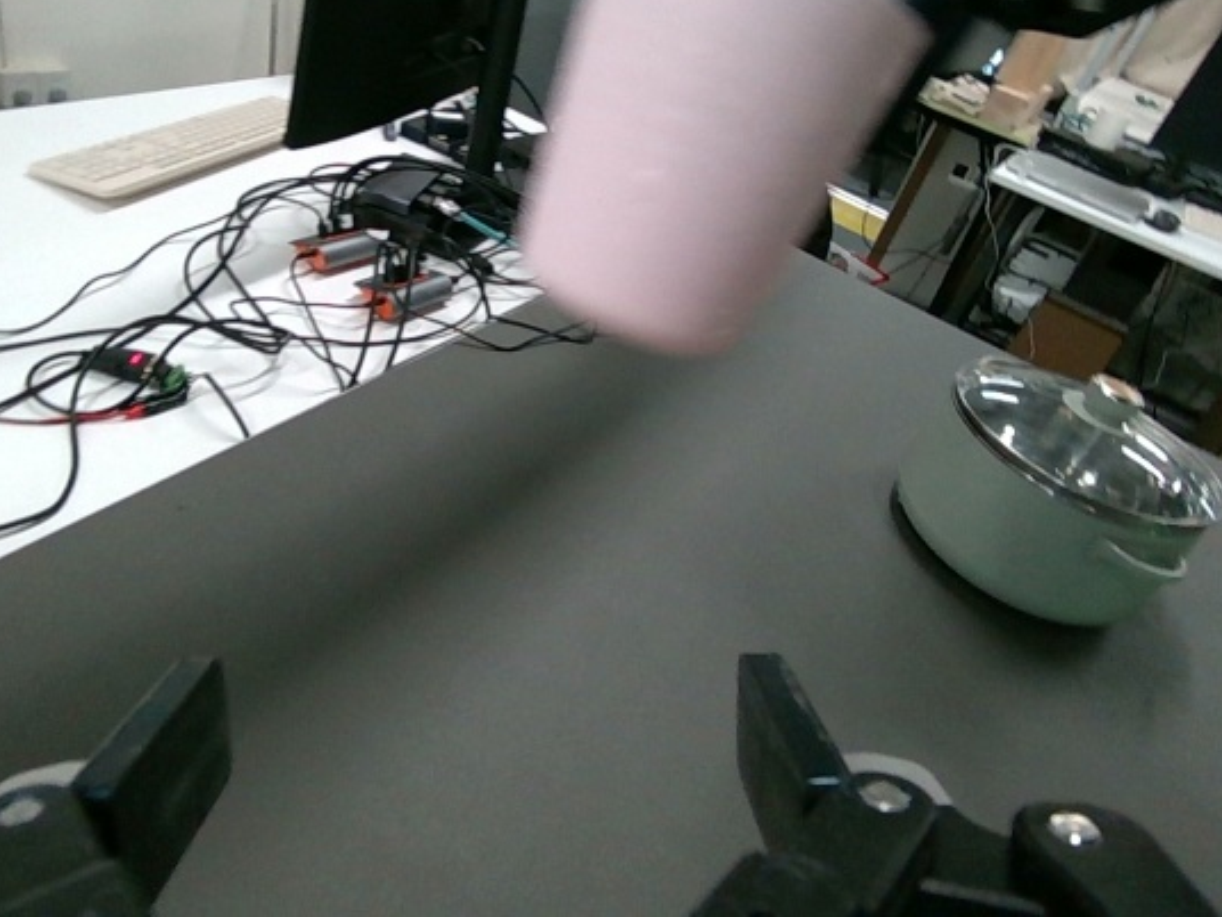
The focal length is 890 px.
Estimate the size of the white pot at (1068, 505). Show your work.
Physical span ≈ 21.9 cm
Edge pixels: (995, 597), (1126, 386)
Span in the image = √((1126 - 995)² + (597 - 386)²) = 248 px
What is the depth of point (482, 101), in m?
1.062
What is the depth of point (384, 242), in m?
1.024
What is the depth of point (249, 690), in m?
0.558
